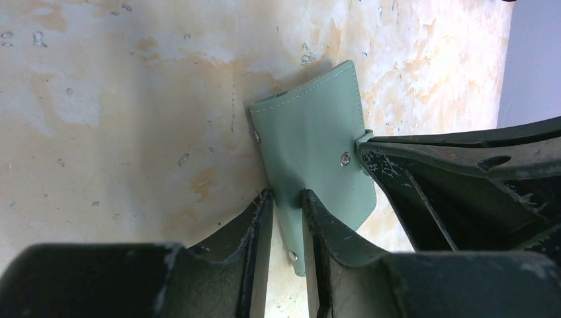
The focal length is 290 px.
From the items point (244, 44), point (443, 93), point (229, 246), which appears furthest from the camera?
point (443, 93)

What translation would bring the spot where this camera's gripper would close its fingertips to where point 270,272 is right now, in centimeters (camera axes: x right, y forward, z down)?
(-0.9, 1.5, 4.6)

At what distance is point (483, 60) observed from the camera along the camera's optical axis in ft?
1.226

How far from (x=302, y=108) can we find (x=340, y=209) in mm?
72

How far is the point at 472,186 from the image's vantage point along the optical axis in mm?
101

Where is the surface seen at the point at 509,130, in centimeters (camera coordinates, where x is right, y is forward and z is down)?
(8.6, 10.8, -1.1)

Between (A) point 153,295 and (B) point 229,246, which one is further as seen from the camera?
(B) point 229,246

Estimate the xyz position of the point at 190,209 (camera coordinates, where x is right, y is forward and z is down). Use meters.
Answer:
(-0.042, 0.125, 0.022)

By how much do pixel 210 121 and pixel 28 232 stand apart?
73 millimetres

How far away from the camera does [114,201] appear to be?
0.105m

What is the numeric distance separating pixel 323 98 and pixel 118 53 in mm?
94

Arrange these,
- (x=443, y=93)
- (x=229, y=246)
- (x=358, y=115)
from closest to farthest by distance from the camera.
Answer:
(x=229, y=246)
(x=358, y=115)
(x=443, y=93)

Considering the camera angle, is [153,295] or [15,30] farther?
[15,30]

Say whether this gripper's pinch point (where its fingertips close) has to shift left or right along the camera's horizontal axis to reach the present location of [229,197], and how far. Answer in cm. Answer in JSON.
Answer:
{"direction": "left", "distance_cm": 2.7}

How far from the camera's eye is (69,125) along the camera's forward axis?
0.304 ft

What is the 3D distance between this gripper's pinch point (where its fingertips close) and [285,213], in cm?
1.0

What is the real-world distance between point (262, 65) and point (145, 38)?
5.4 cm

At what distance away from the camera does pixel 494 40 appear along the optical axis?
0.394m

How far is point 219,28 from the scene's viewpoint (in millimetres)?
122

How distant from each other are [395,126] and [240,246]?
0.649 ft

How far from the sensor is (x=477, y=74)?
0.365m

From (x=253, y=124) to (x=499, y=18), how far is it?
44.6cm

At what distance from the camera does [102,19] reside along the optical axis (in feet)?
0.309

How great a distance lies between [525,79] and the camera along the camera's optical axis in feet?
1.527

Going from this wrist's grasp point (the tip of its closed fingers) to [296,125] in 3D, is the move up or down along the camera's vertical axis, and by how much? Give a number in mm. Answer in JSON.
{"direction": "up", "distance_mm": 36}

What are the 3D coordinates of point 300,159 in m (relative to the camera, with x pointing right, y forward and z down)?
(0.008, 0.146, 0.000)

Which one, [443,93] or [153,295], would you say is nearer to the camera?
[153,295]
